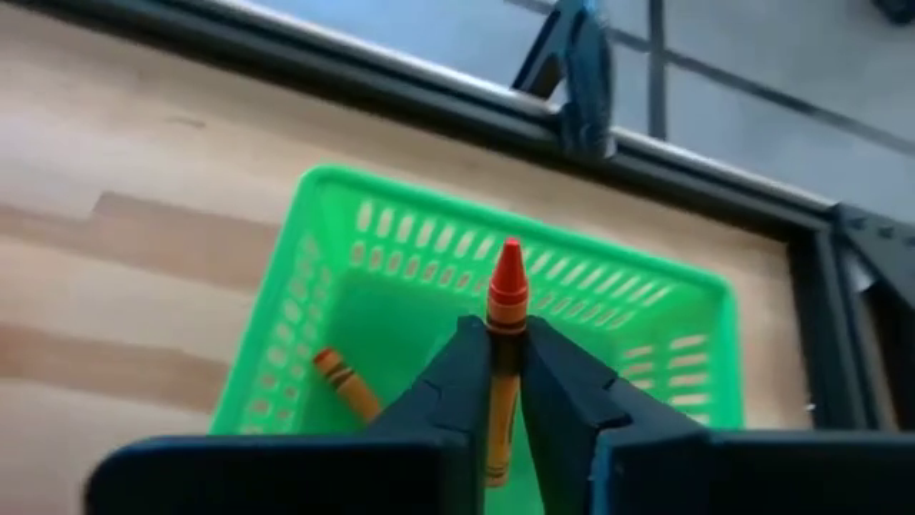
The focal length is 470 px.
the small green plastic square bin at column 431, row 302 offset from the gripper tips along pointing direction (centimeters): 7.6
L/R offset from the jaws to the small green plastic square bin at column 431, row 302 (centimeters): left: 2.5
